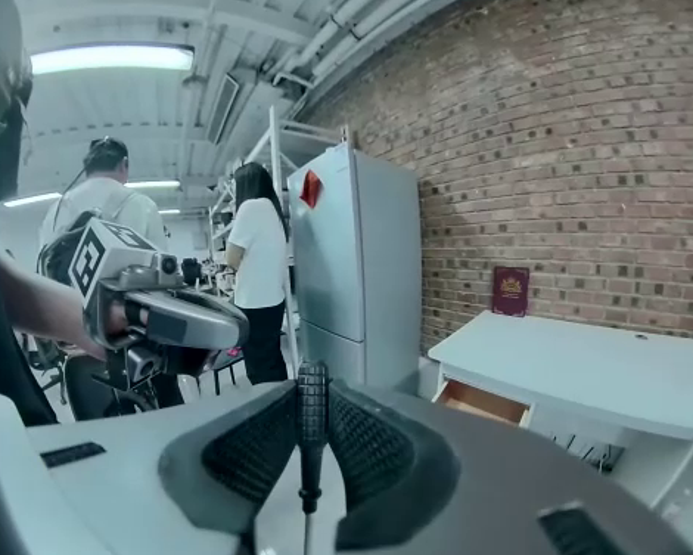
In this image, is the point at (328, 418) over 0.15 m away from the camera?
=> No
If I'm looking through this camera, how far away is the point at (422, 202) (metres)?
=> ~1.25 m
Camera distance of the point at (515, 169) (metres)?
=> ~0.85 m
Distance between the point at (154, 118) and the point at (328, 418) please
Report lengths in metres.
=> ~3.31 m
